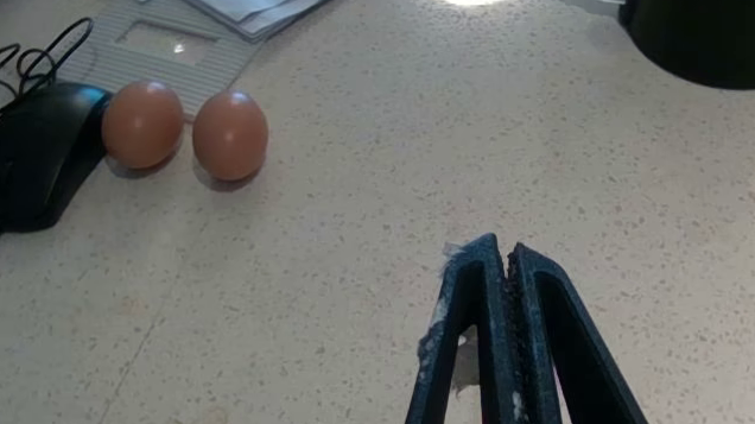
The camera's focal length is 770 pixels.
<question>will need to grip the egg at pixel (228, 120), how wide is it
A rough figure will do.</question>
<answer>43 mm</answer>
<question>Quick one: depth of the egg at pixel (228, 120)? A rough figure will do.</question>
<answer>449 mm</answer>
